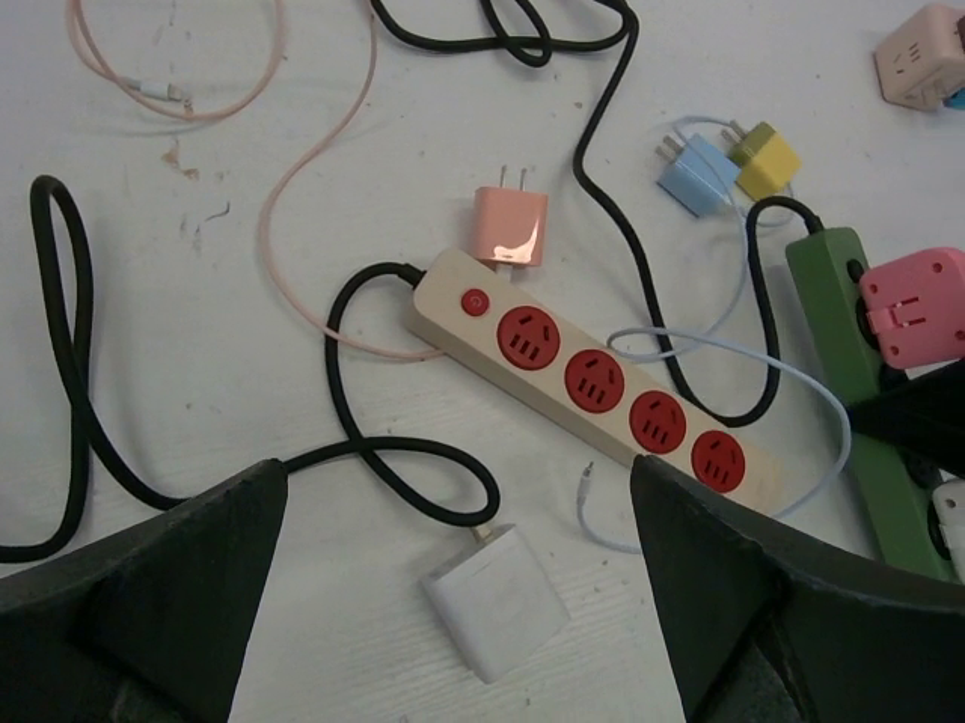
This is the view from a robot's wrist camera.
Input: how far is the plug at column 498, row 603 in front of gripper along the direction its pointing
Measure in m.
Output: Around 0.023 meters.
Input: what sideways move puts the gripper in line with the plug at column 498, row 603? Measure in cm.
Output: Right by 1.1 centimeters.
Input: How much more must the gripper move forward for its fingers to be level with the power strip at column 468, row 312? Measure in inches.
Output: Around 5.9 inches.
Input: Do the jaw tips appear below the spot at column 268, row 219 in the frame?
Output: Yes.
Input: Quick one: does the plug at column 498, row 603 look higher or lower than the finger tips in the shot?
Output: Lower.
